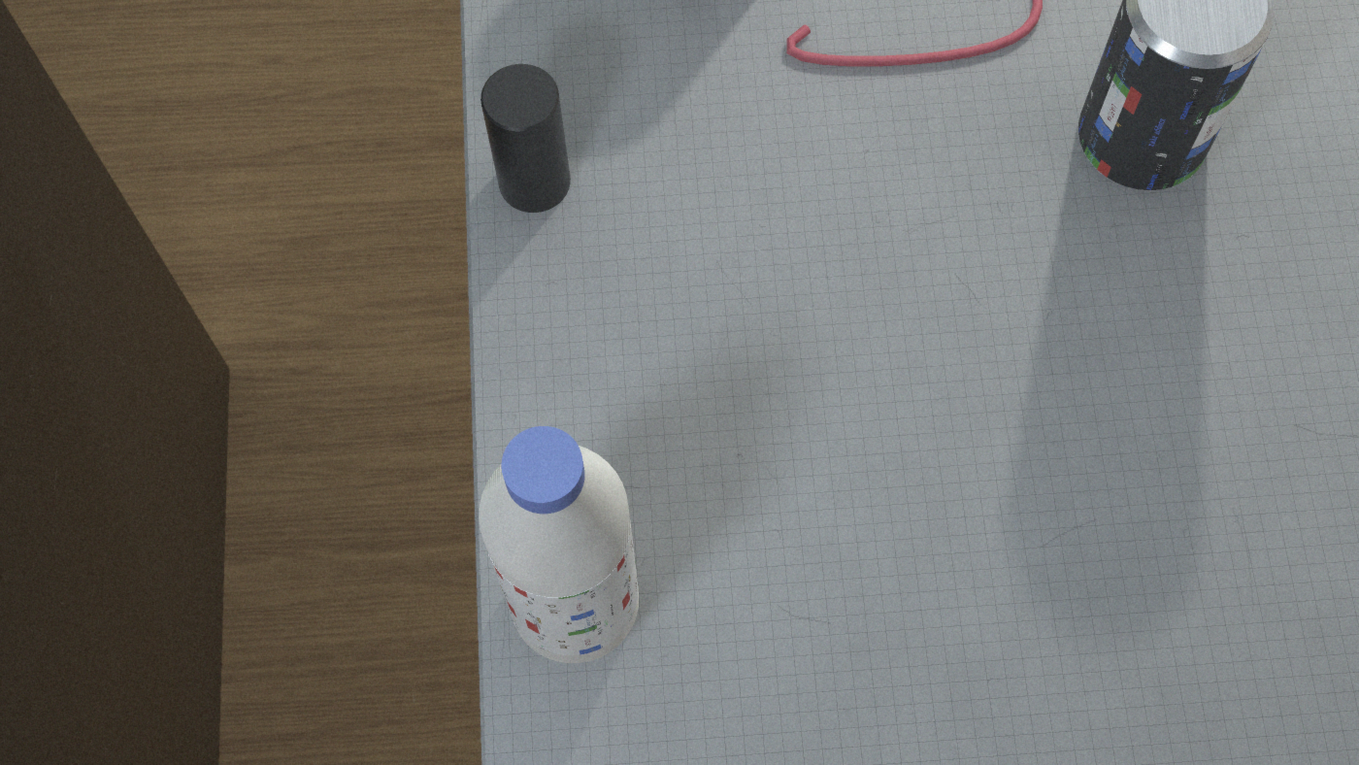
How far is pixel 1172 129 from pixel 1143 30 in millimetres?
63

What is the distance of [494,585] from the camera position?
83.8 centimetres

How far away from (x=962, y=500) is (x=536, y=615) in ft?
0.721

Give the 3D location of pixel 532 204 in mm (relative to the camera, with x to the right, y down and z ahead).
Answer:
(-73, -89, 903)

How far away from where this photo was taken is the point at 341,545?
1.805 meters

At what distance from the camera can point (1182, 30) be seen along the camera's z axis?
80.6 centimetres

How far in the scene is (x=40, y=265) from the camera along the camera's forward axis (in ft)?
4.298

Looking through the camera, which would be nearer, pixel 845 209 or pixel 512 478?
pixel 512 478

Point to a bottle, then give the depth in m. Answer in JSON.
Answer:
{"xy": [561, 546], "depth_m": 0.692}

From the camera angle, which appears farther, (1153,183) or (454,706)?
(454,706)

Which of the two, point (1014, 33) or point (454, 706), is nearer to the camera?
point (1014, 33)

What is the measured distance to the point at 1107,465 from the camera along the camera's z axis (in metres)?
0.857

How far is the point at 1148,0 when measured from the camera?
0.813 meters

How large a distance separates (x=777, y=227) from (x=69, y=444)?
0.679m

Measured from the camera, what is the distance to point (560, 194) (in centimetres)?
90.8

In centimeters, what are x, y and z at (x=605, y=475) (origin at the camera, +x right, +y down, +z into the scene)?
(-2.9, 3.6, 70.9)

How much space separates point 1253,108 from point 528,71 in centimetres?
37.5

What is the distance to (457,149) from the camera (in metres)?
1.976
